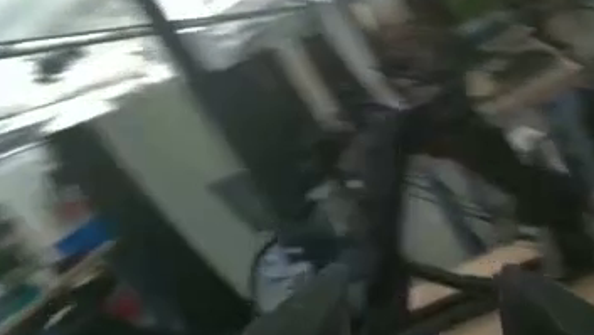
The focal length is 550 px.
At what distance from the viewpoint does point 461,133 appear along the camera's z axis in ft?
1.887

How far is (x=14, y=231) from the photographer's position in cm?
323.0

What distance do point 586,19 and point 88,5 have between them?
3.042 metres

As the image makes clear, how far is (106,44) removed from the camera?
353.3 centimetres

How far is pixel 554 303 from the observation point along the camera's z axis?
76 millimetres

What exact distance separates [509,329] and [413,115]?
468 mm

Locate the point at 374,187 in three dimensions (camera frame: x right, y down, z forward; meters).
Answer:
(0.074, 0.019, 0.506)

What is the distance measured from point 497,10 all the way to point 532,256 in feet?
9.218

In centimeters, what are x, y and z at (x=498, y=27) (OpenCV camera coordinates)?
(124.1, -86.0, 323.5)

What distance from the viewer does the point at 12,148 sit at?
11.250 feet

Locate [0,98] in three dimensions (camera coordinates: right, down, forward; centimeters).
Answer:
(-167.7, -38.8, 343.5)

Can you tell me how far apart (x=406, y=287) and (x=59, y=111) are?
339.9 cm

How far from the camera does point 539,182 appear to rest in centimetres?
69.0

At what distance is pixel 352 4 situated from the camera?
344.6 centimetres

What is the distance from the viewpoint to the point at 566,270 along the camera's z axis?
762mm

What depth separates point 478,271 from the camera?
0.878m

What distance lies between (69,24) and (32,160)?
830mm
